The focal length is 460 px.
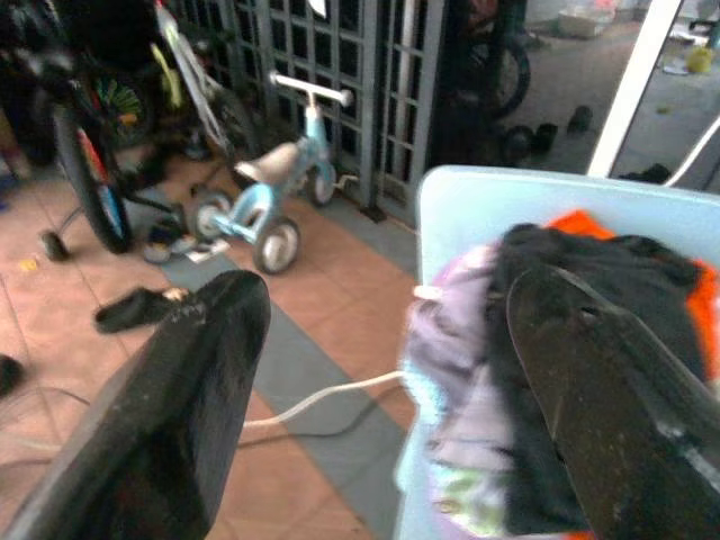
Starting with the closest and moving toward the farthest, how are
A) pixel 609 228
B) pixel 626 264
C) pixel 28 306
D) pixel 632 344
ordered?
1. pixel 632 344
2. pixel 626 264
3. pixel 609 228
4. pixel 28 306

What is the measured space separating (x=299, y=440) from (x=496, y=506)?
0.73m

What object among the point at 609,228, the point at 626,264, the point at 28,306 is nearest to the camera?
the point at 626,264

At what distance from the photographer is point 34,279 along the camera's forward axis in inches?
50.65

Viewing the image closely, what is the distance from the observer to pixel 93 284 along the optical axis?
1281mm

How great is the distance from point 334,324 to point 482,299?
85.6 cm

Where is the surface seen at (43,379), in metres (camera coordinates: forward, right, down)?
(1.049, -0.739, 0.254)

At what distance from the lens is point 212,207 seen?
54.35 inches

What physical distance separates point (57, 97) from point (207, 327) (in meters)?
1.52

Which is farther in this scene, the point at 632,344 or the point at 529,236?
the point at 529,236

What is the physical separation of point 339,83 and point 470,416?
133.4 cm

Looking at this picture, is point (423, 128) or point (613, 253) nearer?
point (613, 253)

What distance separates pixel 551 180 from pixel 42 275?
1.39m

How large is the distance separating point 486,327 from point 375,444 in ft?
2.27

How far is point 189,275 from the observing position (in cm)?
131.8

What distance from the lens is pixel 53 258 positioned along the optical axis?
1.31 metres

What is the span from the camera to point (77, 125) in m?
1.16

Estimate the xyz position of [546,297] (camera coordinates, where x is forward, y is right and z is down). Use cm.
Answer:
(8.6, 3.5, 0.5)

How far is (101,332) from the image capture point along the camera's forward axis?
1.15 meters

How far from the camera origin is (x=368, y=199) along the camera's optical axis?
152.4cm

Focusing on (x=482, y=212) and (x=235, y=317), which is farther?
(x=482, y=212)

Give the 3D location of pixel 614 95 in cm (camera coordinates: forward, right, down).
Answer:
(101.4, 56.8, -39.4)

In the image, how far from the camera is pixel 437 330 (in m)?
0.35
